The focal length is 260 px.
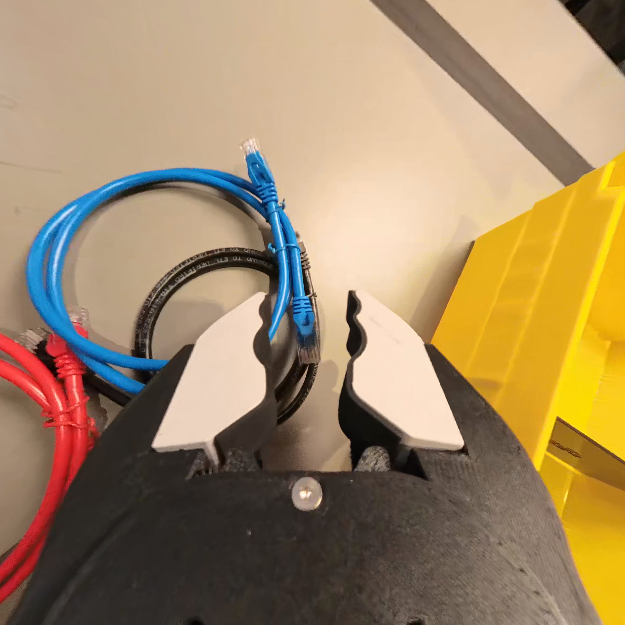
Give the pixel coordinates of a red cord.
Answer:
(78,393)

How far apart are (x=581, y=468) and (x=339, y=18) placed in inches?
16.54

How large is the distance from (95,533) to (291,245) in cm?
14.1

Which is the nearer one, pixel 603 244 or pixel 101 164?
pixel 603 244

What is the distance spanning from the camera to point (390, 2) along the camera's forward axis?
23.0cm

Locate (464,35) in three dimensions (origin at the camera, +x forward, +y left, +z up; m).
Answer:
(0.250, -0.145, 0.264)

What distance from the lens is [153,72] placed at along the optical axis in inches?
6.87

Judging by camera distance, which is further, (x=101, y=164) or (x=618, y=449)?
(x=618, y=449)

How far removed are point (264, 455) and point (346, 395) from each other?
0.128m

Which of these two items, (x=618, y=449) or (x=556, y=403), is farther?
(x=618, y=449)

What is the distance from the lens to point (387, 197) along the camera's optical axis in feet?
0.704

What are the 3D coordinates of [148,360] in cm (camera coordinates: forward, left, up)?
(13.9, 8.6, -2.5)

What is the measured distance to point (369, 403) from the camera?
0.235ft

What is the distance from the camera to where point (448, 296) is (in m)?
0.222

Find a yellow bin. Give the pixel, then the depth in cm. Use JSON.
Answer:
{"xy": [541, 338], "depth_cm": 12.4}

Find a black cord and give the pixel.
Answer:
[189, 270]

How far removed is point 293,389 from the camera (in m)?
0.177

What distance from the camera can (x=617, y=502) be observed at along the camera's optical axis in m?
0.207

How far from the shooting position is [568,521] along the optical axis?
22.2 cm

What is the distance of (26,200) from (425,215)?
0.889 ft

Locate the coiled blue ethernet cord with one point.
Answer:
(67, 243)
